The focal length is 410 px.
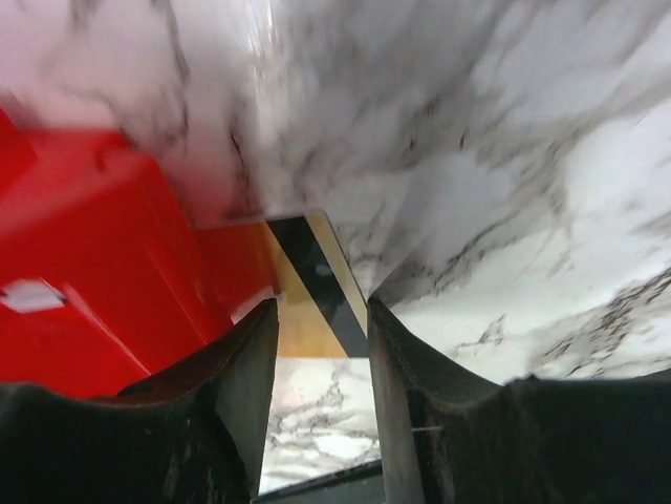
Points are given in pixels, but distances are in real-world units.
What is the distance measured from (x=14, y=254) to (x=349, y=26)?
0.258ft

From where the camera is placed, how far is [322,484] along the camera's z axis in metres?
0.400

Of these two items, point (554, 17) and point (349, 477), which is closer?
point (554, 17)

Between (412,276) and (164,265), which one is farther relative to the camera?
(412,276)

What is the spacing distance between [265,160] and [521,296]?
89mm

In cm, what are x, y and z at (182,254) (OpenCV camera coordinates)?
(-4.0, 0.0, 10.6)

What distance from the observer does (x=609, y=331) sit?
5.41 inches

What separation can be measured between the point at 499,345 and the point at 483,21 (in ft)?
0.385

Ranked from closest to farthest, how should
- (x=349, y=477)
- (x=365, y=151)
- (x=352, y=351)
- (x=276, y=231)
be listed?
(x=365, y=151) < (x=276, y=231) < (x=352, y=351) < (x=349, y=477)

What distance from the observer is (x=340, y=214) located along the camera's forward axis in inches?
4.50

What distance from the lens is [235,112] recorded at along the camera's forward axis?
9.4cm

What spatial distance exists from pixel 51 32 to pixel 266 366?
0.315 ft

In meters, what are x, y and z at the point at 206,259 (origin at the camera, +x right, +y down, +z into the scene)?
(-0.045, 0.002, 0.139)

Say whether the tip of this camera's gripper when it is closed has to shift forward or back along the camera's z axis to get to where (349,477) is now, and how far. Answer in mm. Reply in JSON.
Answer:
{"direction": "forward", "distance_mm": 222}

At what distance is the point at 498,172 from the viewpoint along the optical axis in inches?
3.79

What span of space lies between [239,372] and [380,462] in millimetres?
266

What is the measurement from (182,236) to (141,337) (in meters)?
0.028

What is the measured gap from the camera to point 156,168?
3.76 inches

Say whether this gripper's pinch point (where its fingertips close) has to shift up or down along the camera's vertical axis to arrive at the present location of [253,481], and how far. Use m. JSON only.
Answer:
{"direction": "down", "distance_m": 0.037}

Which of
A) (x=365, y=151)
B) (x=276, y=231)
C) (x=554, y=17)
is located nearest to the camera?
(x=554, y=17)

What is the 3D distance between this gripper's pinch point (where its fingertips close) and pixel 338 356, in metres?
0.040

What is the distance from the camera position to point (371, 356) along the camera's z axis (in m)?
0.134

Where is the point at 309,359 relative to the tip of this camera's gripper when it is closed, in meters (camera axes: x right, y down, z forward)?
(-0.007, 0.028, 0.037)

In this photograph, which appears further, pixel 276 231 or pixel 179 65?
pixel 276 231

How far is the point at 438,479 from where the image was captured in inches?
2.22

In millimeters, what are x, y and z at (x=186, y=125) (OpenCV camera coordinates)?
(-37, -31, 99)

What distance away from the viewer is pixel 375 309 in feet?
0.430
